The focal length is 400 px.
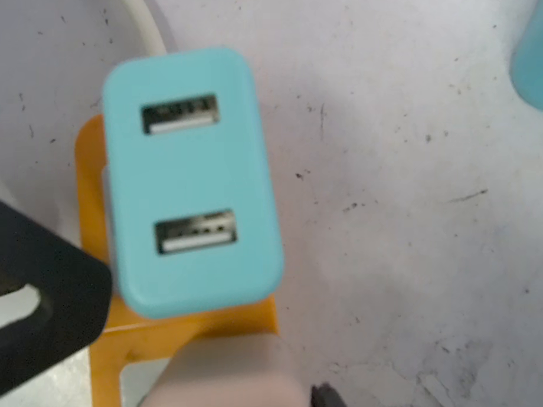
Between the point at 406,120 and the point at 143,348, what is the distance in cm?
11.1

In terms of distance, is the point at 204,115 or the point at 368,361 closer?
the point at 204,115

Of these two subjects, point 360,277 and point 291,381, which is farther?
point 360,277

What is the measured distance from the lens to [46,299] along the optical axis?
7.4 centimetres

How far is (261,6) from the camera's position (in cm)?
14.8

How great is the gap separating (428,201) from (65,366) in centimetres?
13.1

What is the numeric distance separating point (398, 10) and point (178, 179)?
0.420ft

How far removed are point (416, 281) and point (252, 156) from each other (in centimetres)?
9.7

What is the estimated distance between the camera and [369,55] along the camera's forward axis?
0.148 metres

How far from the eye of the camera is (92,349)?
0.318 feet

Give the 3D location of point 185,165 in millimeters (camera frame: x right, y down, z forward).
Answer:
(-14, -6, 61)

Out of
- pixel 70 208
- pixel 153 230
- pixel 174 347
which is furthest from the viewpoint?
pixel 70 208

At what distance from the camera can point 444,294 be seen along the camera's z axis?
0.138 m

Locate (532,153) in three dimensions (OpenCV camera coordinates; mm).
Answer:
(90, -17, 147)

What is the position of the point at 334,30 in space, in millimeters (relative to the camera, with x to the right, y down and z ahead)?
(23, -61, 149)

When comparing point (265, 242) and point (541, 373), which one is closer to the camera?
point (265, 242)

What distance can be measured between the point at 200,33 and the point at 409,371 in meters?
0.131

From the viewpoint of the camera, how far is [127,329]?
0.097 m

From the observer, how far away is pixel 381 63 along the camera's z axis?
0.486 ft

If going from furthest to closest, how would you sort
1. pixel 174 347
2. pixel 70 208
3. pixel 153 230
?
pixel 70 208 > pixel 174 347 > pixel 153 230

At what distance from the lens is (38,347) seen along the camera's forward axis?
7.3 centimetres

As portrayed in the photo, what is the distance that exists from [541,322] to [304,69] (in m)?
0.111

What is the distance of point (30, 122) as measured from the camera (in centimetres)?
13.6
